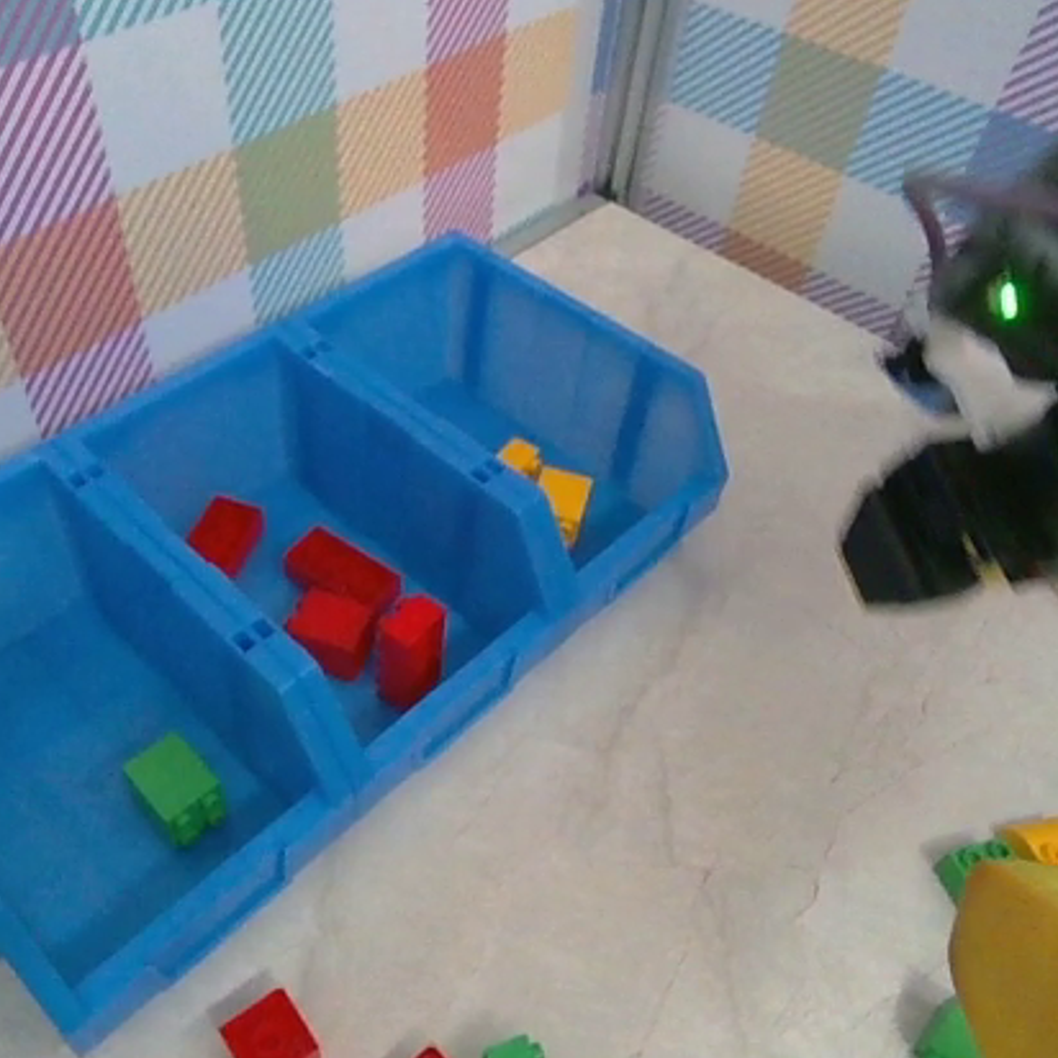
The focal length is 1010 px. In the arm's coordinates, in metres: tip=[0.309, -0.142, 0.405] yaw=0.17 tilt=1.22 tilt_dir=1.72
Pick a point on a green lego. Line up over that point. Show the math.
Green lego: pixel (181, 792)
Where the gripper would land: below the image
Error right in the image ≈ -0.111 m
Error up in the image ≈ 0.208 m
Image right, in the arm's axes = (cos(yaw), sin(yaw)) = (cos(0.17), sin(0.17)) = (0.986, 0.169)
Image up, in the arm's axes = (-sin(yaw), cos(yaw)) = (-0.169, 0.986)
Move = error right × image right + error up × image up = -0.111 × (0.986, 0.169) + 0.208 × (-0.169, 0.986) = (-0.145, 0.186) m
Target = tip + move = (0.309, -0.142) + (-0.145, 0.186) = (0.164, 0.044) m
Distance to move = √((-0.145)² + 0.186²) = 0.236 m
Lined up to begin with (within 0.02 m)? 0.236 ≥ 0.02, so no
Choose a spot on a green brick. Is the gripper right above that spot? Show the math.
Green brick: pixel (946, 1049)
Where the gripper would land: below the image
Error right in the image ≈ 0.233 m
Error up in the image ≈ 0.100 m
Image right, in the arm's axes = (cos(yaw), sin(yaw)) = (cos(0.17), sin(0.17)) = (0.986, 0.169)
Image up, in the arm's axes = (-sin(yaw), cos(yaw)) = (-0.169, 0.986)
Move = error right × image right + error up × image up = 0.233 × (0.986, 0.169) + 0.100 × (-0.169, 0.986) = (0.213, 0.138) m
Target = tip + move = (0.309, -0.142) + (0.213, 0.138) = (0.522, -0.004) m
Distance to move = √(0.213² + 0.138²) = 0.254 m
Lined up (within 0.02 m)? 0.254 ≥ 0.02, so no
